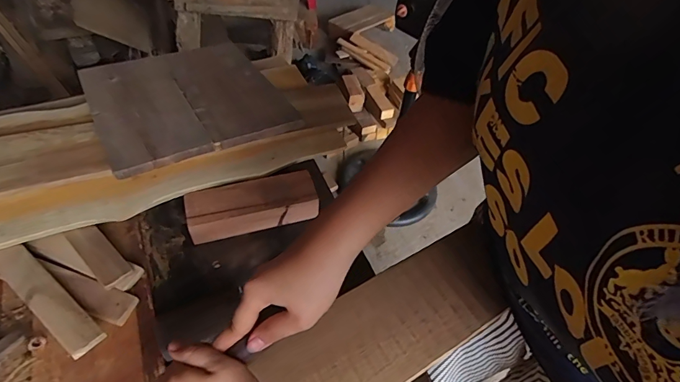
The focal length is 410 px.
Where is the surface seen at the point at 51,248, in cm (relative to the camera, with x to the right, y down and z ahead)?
(-35.5, 7.2, 50.6)

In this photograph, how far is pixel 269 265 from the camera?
37.3cm

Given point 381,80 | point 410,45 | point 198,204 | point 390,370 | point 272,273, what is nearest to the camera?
point 272,273

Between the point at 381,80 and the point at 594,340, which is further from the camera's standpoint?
the point at 381,80

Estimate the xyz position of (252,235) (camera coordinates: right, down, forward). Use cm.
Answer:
(-12.5, 6.5, 59.0)

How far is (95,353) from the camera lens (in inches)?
17.70

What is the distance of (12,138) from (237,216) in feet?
1.055

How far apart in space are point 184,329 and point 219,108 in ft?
1.081

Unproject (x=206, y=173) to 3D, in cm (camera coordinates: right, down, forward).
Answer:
(-19.2, -2.5, 59.0)

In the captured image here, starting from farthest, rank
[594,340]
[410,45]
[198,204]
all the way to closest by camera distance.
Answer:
1. [410,45]
2. [198,204]
3. [594,340]

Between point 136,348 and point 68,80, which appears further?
point 68,80

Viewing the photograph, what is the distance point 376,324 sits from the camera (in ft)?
1.613

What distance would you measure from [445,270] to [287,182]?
0.252m

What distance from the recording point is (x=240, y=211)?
0.563 meters

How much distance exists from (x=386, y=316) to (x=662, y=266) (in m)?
0.361

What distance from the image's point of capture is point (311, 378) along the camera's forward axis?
0.447 metres

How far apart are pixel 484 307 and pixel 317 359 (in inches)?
8.48

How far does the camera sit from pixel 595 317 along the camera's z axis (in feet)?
0.647

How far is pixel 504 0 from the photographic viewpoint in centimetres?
28.3

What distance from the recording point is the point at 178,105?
0.621 m

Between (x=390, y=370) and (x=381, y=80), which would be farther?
(x=381, y=80)

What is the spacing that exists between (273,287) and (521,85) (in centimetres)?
24.4

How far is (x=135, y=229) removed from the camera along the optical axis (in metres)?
0.558
